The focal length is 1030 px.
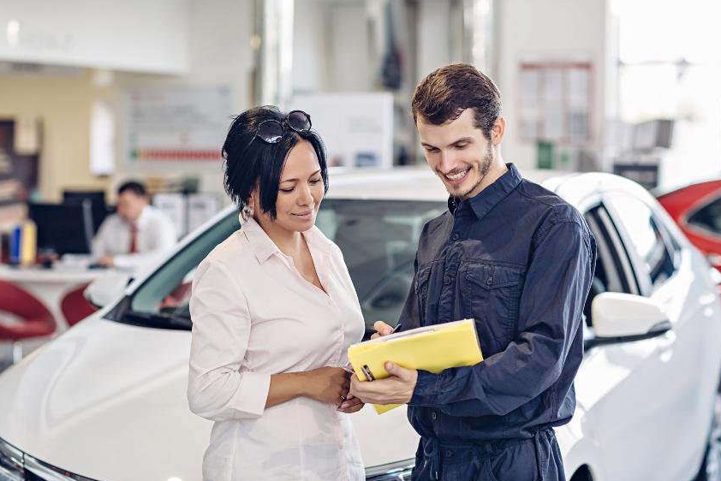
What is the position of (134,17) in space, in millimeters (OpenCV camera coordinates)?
(-1767, -1740, 8032)

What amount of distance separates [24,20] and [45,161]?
502 cm

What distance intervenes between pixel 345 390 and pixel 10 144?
10891 mm

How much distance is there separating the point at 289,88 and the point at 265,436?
6499 millimetres

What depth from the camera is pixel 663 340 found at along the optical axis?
3045 millimetres

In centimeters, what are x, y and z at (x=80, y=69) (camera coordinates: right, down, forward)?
(-230, -140, 845)

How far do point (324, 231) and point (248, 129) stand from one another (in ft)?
3.96

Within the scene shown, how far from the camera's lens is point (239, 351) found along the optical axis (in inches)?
68.4

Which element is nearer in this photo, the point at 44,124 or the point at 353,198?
the point at 353,198

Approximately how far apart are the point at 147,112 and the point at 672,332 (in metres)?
6.14

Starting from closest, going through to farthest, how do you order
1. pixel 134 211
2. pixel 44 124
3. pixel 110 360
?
pixel 110 360 < pixel 134 211 < pixel 44 124

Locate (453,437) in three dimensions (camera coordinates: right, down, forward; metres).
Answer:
(0.16, 0.35, 1.81)

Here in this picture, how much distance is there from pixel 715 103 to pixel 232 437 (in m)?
8.46

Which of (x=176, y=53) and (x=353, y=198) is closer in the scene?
(x=353, y=198)

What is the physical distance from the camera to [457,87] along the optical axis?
1.71 metres

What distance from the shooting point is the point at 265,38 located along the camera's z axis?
26.2ft

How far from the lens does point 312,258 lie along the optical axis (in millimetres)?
1916

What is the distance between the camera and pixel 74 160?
11.8 metres

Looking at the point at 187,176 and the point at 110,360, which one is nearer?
the point at 110,360

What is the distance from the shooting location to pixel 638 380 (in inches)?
111

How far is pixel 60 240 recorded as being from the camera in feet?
23.0

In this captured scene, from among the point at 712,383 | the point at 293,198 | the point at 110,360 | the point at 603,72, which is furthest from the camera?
the point at 603,72

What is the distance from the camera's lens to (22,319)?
645 cm
